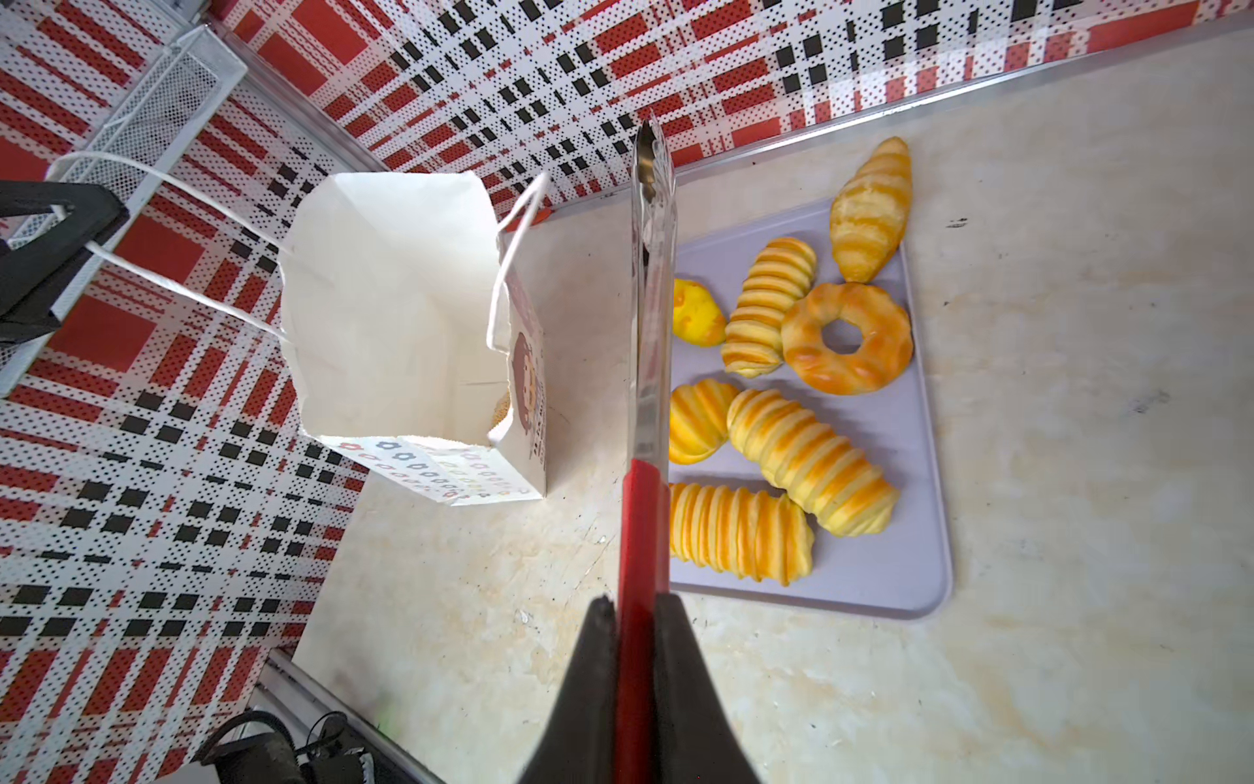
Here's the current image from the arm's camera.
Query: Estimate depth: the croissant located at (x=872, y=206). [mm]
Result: The croissant located at (x=872, y=206) has a depth from the camera of 392 millimetres.
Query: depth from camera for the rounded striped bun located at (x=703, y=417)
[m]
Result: From the lens, the rounded striped bun located at (x=703, y=417) is about 0.406 metres away.
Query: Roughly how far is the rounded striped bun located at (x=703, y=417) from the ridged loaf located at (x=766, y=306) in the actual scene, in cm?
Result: The rounded striped bun located at (x=703, y=417) and the ridged loaf located at (x=766, y=306) sit about 12.0 centimetres from each other.
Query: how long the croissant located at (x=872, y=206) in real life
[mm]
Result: Tip to tip, the croissant located at (x=872, y=206) measures about 123 millimetres.
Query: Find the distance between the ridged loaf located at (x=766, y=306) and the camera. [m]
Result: Relative to the camera, the ridged loaf located at (x=766, y=306) sits at a depth of 0.426 metres.
